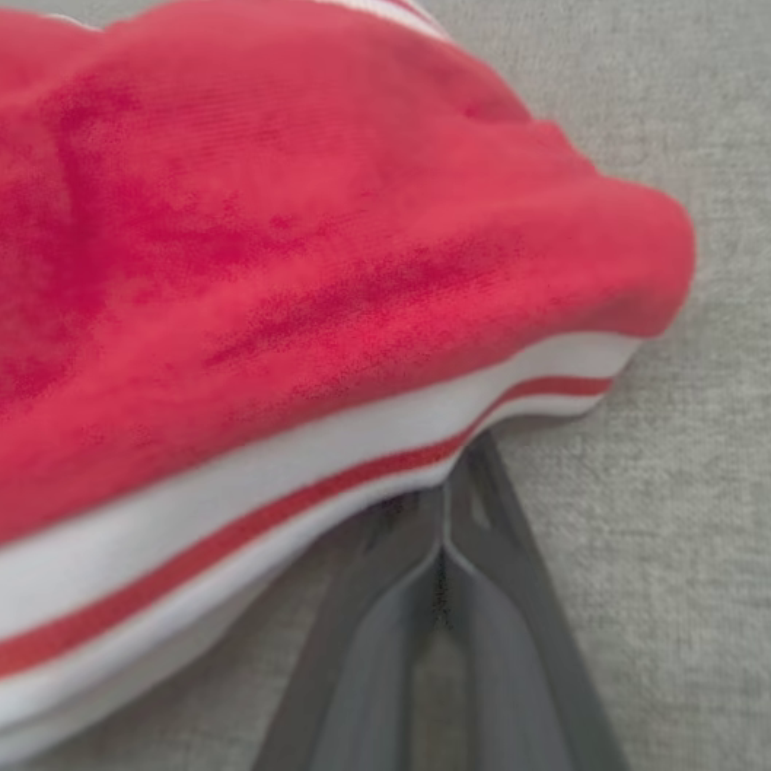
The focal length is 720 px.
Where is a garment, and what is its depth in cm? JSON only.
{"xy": [13, 300], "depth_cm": 6.7}
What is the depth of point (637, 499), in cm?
9.2
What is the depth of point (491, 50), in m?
0.16
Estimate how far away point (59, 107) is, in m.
0.07
